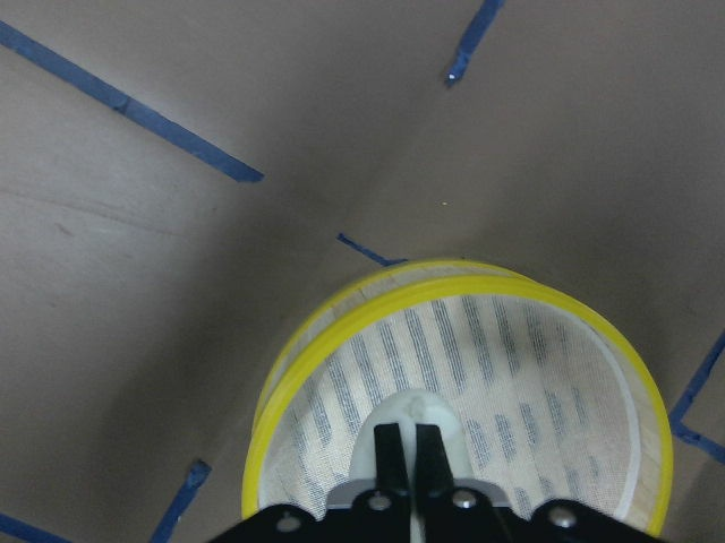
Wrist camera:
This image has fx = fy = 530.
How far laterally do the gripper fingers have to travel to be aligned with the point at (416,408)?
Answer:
Estimate: 0.004 m to the right.
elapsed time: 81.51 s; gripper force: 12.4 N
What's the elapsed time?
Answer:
81.51 s
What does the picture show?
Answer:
A black gripper is at a smooth white object over a yellow-rimmed container with a pale striped inside, on a grey surface marked with strips of blue tape.
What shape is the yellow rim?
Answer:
The yellow rim is round.
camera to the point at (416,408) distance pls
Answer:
That's 0.168 m.
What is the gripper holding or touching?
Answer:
It appears to be holding a smooth, rounded white object.
